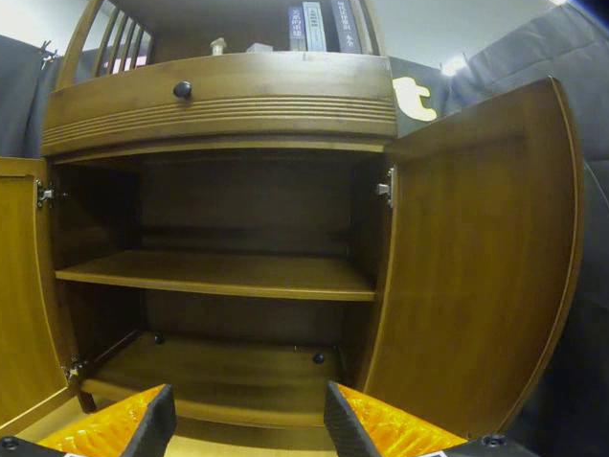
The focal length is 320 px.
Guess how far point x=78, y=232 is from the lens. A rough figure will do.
48 cm.
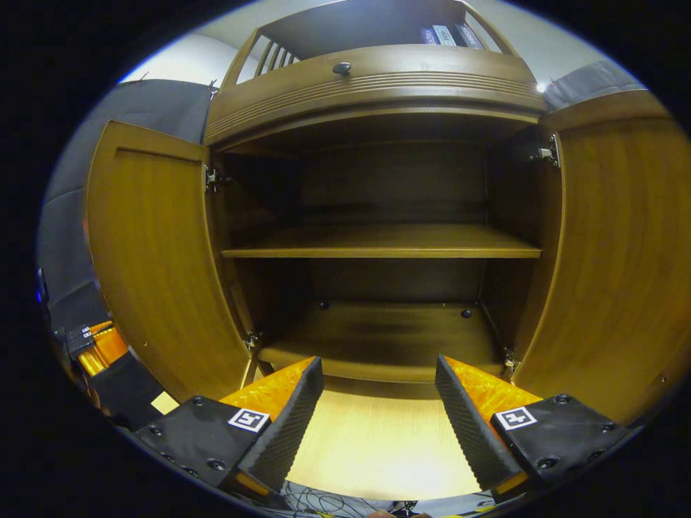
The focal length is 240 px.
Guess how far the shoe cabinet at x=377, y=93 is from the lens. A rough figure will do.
23 cm.
